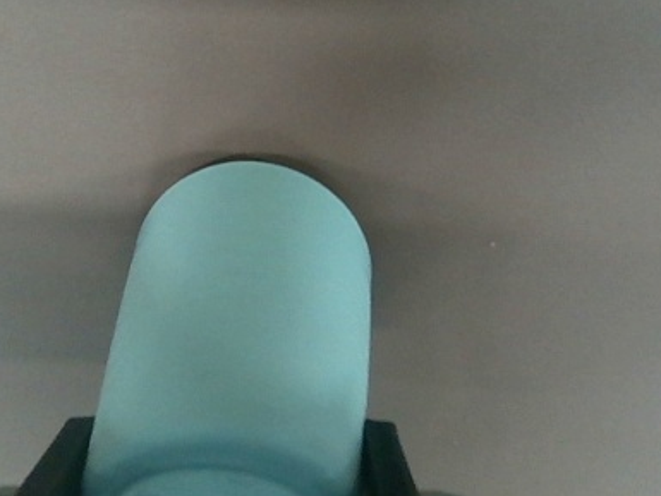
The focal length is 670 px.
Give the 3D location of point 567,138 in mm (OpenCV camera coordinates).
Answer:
(62, -29, 179)

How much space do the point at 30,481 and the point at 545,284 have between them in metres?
0.151

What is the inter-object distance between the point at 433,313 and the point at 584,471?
0.098 metres

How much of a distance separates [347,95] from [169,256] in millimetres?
62

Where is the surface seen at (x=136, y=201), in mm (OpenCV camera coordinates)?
(-57, -14, 189)

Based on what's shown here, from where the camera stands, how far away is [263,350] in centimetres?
12.8

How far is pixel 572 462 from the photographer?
9.99 inches

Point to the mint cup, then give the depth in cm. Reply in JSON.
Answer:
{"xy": [236, 366], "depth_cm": 12.5}

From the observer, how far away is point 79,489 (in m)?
0.136

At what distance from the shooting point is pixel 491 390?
23.3cm

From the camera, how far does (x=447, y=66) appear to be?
167 mm

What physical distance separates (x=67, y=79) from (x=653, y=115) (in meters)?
0.152

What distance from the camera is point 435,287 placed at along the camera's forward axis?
207mm

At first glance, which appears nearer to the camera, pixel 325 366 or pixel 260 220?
pixel 325 366

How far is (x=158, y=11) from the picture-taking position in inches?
6.23

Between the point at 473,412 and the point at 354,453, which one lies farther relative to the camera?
the point at 473,412

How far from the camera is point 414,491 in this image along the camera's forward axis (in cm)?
12.8

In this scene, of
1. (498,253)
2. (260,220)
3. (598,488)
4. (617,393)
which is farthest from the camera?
(598,488)
